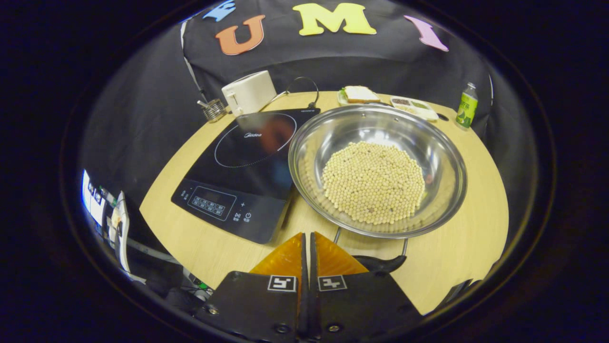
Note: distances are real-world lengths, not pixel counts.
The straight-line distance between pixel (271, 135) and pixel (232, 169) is 4.6 in.
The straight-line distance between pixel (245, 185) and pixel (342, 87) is 27.3 in.
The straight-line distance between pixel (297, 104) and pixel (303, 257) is 21.8 in.
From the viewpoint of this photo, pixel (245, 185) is 9.1 in away.
